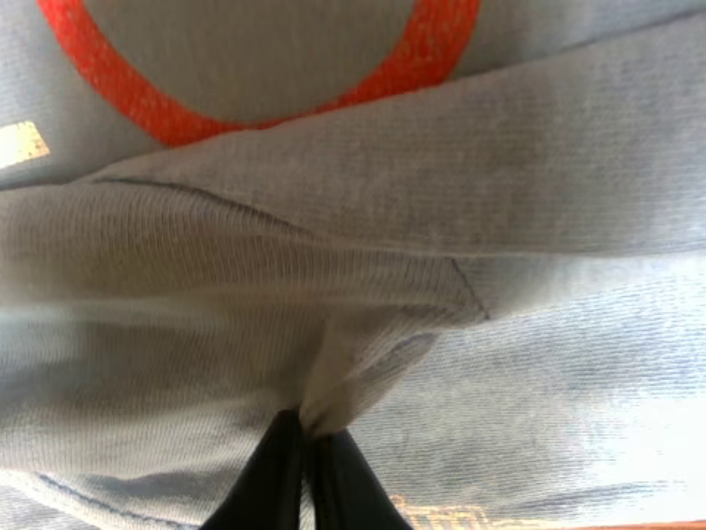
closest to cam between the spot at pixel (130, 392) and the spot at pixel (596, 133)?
That's the spot at pixel (596, 133).
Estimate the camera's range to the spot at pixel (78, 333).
Looks like 8.7 cm.
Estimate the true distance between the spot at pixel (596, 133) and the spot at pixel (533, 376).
Around 4.2 cm, point to point.
